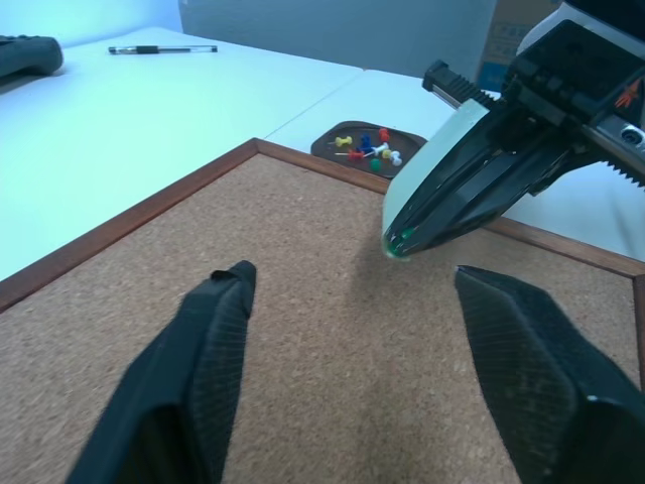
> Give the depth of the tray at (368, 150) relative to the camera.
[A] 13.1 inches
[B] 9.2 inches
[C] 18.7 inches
A
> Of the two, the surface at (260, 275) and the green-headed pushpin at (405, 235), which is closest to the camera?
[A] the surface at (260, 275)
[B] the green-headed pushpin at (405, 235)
B
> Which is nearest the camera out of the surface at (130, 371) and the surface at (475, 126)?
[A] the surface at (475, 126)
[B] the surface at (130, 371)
B
